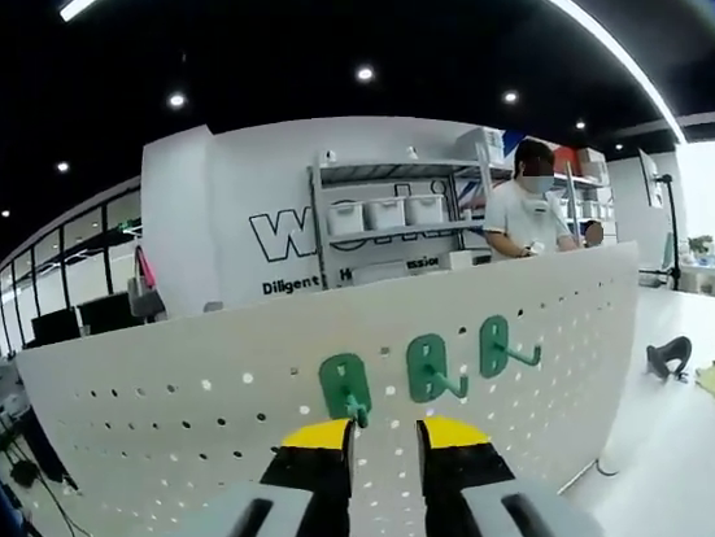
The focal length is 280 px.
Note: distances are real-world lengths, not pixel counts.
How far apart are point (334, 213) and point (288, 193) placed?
701mm

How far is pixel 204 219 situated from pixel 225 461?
239.4cm

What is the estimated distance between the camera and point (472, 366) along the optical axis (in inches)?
6.29

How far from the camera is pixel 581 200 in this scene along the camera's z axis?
9.969ft

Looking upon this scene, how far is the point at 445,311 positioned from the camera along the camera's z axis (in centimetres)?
15.3

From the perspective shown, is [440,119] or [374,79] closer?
[374,79]

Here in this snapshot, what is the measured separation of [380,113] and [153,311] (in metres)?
3.006

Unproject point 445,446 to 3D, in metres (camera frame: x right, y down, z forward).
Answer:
(0.028, 0.059, 0.073)

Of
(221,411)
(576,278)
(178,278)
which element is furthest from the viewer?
(178,278)

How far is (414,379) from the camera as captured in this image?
0.491 ft

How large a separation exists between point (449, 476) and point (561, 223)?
1.680 m

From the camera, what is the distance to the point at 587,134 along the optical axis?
3018 millimetres

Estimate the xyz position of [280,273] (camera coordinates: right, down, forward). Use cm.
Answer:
(-71.3, 3.5, 248.8)

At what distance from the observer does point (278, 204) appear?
244.7 centimetres

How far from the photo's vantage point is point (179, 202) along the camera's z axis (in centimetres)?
201.8

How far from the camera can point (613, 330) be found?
0.207 metres

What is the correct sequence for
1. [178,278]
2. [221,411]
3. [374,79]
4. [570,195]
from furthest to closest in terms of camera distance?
[570,195] > [374,79] > [178,278] > [221,411]

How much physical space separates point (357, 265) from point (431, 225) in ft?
2.698

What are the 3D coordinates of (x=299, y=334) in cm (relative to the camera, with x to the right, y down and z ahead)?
(-3.0, 3.3, 13.6)

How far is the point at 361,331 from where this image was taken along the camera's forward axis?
143mm

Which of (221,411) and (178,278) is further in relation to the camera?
(178,278)

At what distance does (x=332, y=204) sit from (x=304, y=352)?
2524 millimetres

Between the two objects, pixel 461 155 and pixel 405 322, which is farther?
pixel 461 155
